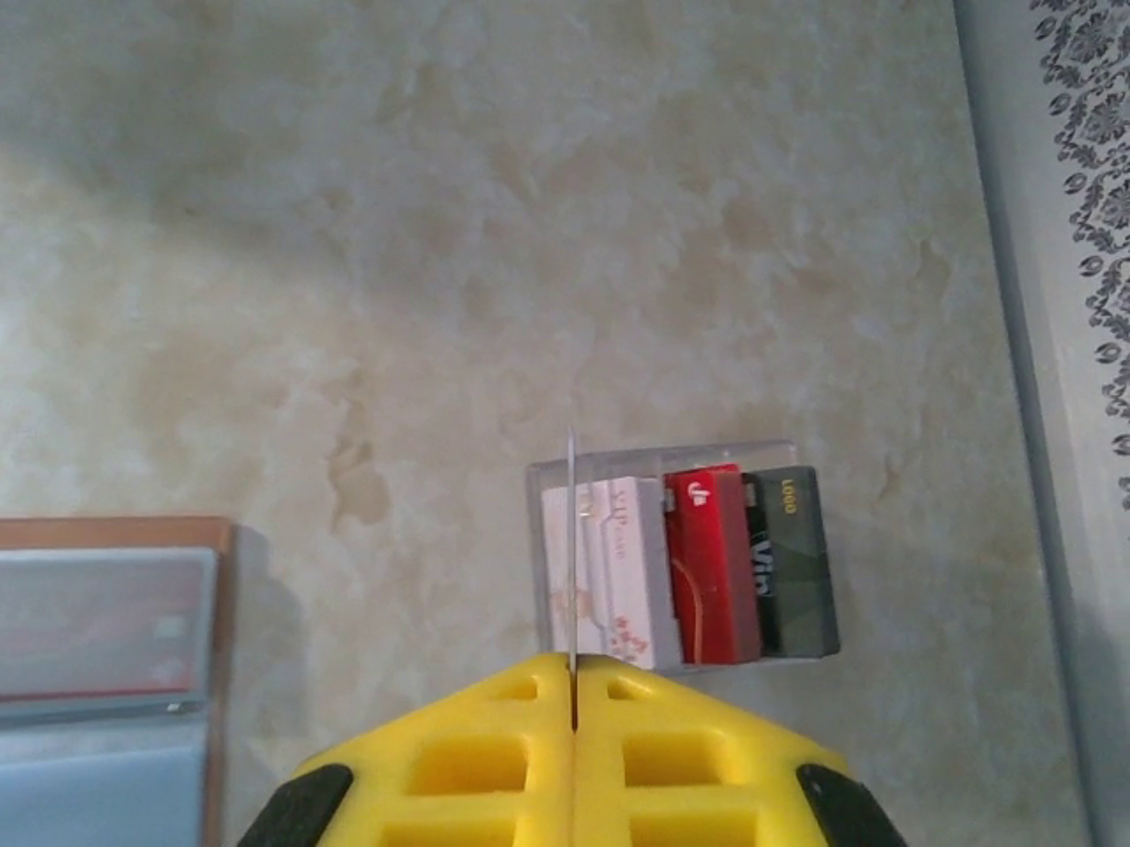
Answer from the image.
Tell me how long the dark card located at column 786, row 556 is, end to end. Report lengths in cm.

8.5 cm

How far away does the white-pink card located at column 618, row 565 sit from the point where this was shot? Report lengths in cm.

31.7 cm

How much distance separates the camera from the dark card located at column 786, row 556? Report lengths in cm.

31.8 cm

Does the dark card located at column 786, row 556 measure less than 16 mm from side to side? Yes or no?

No

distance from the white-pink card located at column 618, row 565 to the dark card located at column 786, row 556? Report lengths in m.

0.077 m

